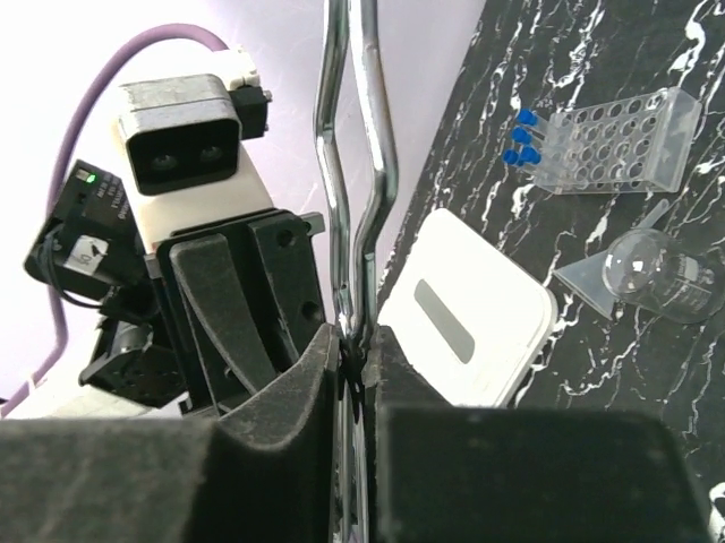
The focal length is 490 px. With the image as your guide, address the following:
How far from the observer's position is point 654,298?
31.6 cm

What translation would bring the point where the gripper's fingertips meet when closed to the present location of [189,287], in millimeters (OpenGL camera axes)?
(-65, 13, -43)

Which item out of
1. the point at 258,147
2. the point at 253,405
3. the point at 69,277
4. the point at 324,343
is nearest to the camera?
the point at 253,405

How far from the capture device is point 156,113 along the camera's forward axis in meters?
0.179

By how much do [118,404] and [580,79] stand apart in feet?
1.721

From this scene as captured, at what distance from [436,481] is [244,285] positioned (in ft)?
0.614

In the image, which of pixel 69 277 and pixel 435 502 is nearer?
pixel 435 502

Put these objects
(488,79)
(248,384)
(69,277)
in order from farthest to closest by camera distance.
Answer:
(488,79), (69,277), (248,384)

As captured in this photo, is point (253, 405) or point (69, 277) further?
point (69, 277)

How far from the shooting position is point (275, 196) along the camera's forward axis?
0.779 metres

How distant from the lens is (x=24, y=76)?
63.4cm

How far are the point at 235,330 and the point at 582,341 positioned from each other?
33.9 centimetres

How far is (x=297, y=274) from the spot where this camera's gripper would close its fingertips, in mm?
67

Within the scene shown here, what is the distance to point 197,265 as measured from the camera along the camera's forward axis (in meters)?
0.194

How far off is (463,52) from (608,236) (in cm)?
45.4

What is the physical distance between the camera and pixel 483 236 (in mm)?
594

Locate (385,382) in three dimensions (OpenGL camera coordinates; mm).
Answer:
(5, -21, -93)

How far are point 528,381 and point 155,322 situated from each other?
0.343 meters

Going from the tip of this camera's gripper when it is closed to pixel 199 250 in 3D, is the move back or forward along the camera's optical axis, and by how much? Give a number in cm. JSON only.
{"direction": "forward", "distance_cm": 4.6}

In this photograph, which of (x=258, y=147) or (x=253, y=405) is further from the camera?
(x=258, y=147)

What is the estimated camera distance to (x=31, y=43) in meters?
0.626

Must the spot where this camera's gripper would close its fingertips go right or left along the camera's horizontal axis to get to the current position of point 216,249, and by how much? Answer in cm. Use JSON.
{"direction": "left", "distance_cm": 5.6}

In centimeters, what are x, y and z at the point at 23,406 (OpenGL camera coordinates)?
(-26.2, -10.5, -38.7)

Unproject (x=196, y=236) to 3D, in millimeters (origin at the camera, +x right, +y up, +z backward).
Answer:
(-66, 14, -200)

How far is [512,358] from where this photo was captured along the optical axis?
0.483m

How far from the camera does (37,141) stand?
0.658 metres

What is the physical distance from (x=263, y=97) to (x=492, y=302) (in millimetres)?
396
